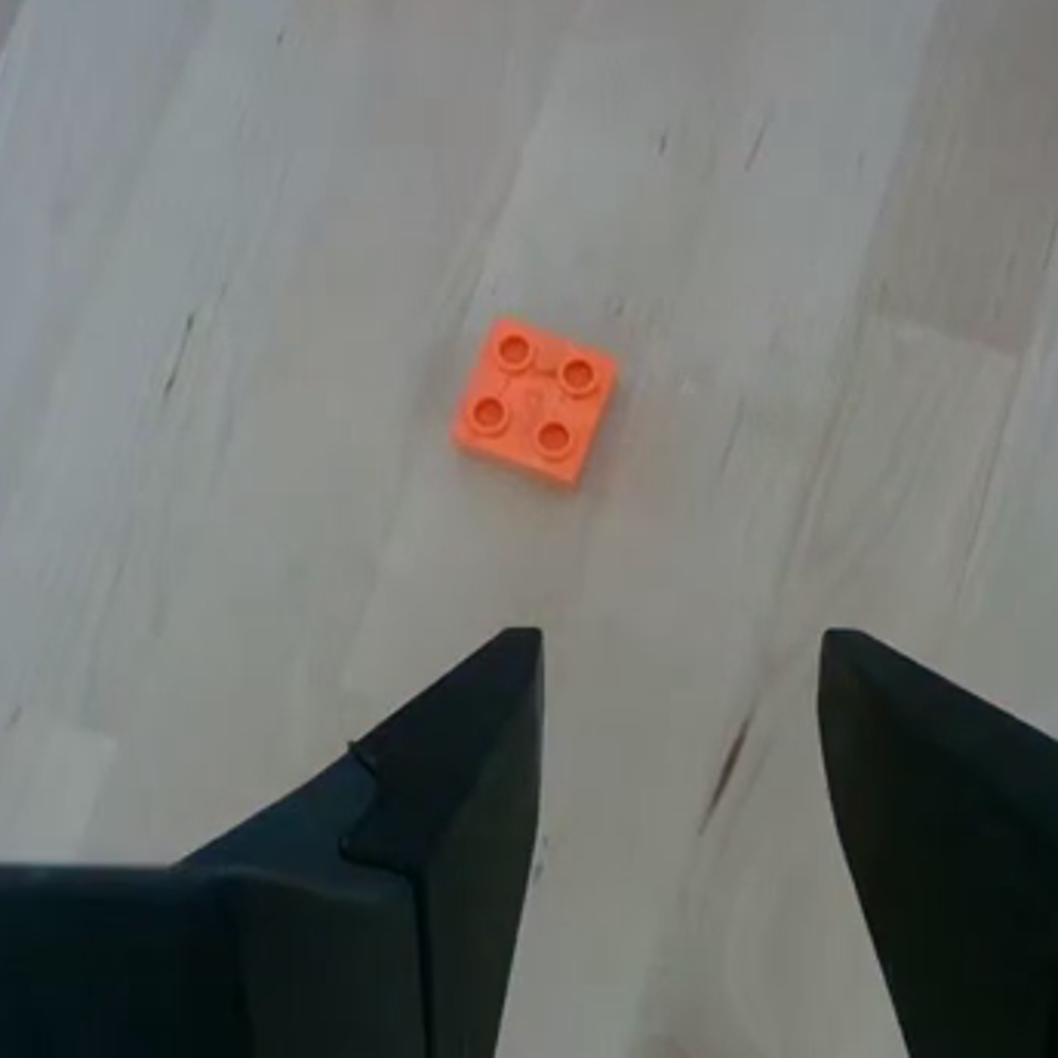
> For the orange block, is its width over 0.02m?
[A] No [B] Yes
B
